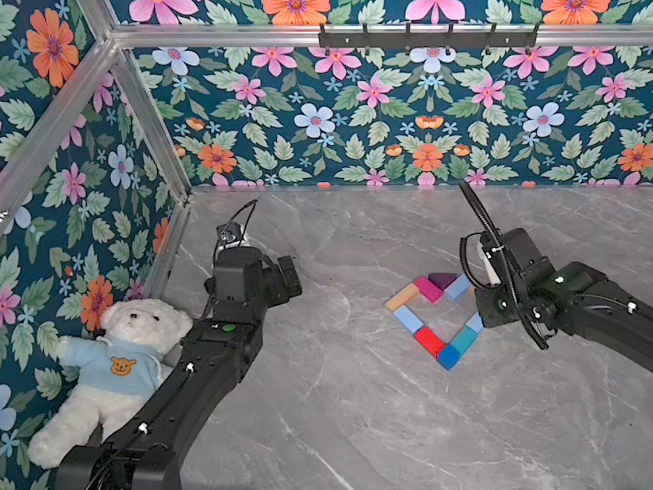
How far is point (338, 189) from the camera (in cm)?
125.5
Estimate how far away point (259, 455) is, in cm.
85.1
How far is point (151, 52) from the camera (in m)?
0.991
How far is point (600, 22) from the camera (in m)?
0.948
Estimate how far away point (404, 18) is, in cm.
93.9
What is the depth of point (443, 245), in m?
1.122
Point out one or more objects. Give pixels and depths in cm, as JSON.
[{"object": "red rectangular block", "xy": [427, 339], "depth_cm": 98.5}, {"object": "blue square block", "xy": [448, 355], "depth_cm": 94.8}, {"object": "wooden block", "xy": [410, 291], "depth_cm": 102.9}, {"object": "magenta rectangular block", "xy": [426, 287], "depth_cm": 103.8}, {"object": "white teddy bear blue shirt", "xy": [114, 368], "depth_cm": 84.9}, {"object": "black hook rail", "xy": [331, 34], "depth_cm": 93.2}]
